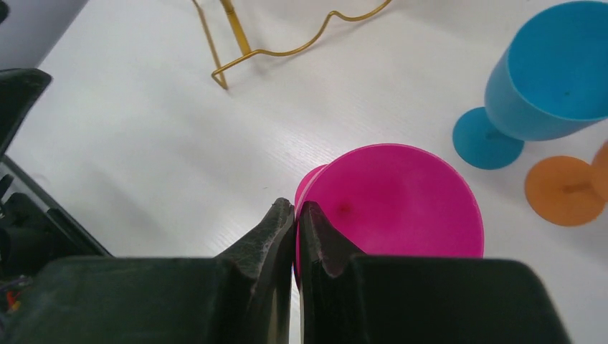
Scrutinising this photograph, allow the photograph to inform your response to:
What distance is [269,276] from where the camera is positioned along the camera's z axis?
2.84 inches

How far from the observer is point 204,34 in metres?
0.46

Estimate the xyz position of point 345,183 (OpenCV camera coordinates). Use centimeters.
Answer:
(2.2, 0.7, 15.6)

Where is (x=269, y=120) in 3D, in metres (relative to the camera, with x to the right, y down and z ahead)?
(-0.043, -0.066, 0.410)

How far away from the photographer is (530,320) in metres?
0.03

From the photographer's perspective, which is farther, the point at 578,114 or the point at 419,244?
the point at 578,114

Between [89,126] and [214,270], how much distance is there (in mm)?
537

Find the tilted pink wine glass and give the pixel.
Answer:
(391, 197)

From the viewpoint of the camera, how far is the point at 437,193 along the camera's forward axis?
0.471 feet

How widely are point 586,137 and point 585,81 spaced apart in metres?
0.15

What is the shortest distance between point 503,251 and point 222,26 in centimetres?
46.4

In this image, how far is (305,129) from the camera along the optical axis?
0.40 m

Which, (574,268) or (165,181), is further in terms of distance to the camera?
(165,181)

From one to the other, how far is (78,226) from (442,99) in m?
0.52

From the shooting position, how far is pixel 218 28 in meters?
0.46

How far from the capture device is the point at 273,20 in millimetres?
439

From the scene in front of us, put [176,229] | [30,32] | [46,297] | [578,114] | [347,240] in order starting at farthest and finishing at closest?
[30,32], [176,229], [578,114], [347,240], [46,297]

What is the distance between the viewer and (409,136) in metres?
0.37
